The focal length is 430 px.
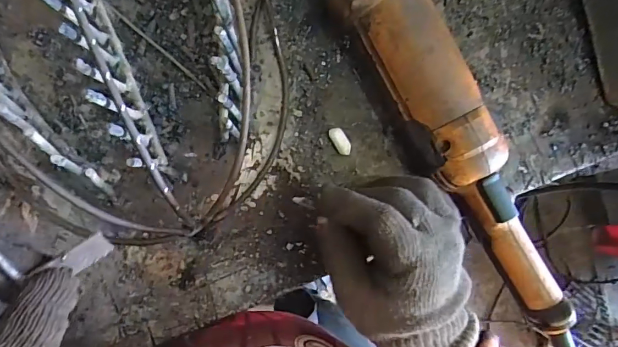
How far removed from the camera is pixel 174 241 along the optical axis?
0.335m

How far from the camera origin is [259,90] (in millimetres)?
357

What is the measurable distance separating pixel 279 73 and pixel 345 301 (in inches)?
7.62

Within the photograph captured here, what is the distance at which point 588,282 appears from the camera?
124.8 centimetres

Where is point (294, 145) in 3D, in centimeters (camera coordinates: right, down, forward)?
(-1.2, -2.3, 35.6)

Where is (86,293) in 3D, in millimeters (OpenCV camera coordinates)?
(-169, 91, 322)

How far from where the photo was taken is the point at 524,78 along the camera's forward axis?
377mm

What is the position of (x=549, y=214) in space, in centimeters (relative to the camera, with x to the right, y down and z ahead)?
(71.2, 12.3, 125.8)

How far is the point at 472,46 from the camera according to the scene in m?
0.377

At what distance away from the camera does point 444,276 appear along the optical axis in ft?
0.873

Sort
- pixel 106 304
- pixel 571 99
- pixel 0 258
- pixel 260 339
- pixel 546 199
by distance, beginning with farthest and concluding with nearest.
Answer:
pixel 546 199 > pixel 571 99 > pixel 106 304 > pixel 260 339 > pixel 0 258

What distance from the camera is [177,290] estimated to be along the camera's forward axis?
330 millimetres

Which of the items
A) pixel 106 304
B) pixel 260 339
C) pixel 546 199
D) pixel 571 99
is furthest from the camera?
pixel 546 199

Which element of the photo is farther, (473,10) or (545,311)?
(473,10)

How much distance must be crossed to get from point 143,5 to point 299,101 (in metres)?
0.151

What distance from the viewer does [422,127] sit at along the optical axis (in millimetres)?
312

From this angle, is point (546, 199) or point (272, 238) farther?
point (546, 199)

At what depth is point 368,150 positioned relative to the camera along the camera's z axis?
36.2 centimetres

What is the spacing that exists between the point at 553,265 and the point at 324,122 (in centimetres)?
121.2

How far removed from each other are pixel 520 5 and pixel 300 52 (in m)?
0.205

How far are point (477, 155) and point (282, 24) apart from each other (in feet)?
0.634

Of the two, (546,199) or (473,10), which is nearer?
(473,10)

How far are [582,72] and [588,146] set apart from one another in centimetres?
6.7
